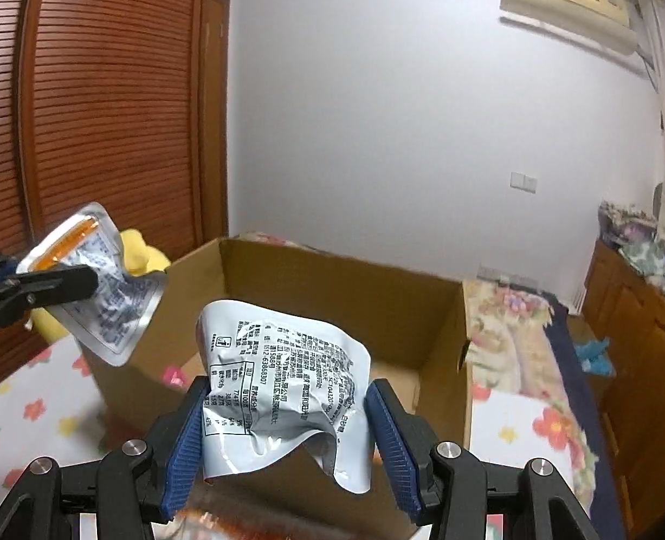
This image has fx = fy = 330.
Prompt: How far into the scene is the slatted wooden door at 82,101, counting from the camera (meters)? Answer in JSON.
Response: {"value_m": 0.646}

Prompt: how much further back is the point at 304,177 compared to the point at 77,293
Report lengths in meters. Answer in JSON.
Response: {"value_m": 1.990}

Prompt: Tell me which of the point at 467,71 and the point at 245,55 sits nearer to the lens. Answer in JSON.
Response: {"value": "point at 467,71"}

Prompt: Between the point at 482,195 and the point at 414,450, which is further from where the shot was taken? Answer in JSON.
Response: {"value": "point at 482,195"}

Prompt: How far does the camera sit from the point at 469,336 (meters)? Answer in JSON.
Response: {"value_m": 0.248}

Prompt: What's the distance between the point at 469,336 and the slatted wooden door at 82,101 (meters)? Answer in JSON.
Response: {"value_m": 1.028}

